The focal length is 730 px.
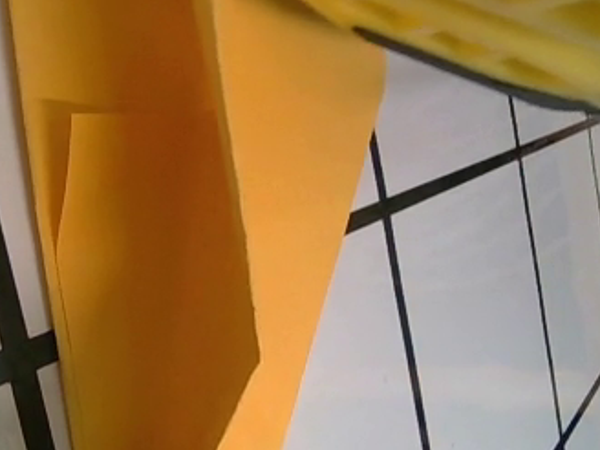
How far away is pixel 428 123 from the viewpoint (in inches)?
7.49

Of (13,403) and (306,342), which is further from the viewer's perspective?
(306,342)

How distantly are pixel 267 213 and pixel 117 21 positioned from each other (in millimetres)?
43

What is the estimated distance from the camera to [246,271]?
10.2cm

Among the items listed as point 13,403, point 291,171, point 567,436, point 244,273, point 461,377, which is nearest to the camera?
point 13,403

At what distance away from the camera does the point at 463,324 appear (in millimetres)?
197

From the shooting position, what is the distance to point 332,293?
0.469 ft

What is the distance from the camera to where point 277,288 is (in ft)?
0.41

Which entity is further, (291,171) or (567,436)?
(567,436)

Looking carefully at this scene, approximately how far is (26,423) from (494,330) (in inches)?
6.31

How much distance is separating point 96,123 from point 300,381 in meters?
0.06

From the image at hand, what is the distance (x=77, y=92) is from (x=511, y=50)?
0.186ft

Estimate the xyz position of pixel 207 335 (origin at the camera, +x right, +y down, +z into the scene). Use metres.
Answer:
(-0.013, 0.015, 0.099)

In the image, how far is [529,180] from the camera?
0.26 metres

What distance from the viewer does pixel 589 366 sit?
30.1 cm

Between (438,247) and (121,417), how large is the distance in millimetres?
113

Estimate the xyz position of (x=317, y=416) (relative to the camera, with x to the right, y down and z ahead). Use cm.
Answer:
(0.3, 3.5, 13.5)

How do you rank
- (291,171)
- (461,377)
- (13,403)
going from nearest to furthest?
1. (13,403)
2. (291,171)
3. (461,377)

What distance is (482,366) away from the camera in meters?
0.20

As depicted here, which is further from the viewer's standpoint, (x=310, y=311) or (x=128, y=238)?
(x=310, y=311)

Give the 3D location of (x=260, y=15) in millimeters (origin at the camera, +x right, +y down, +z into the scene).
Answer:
(-7, -35, 122)

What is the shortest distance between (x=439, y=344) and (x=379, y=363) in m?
0.03

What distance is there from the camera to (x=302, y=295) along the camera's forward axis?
13.3cm
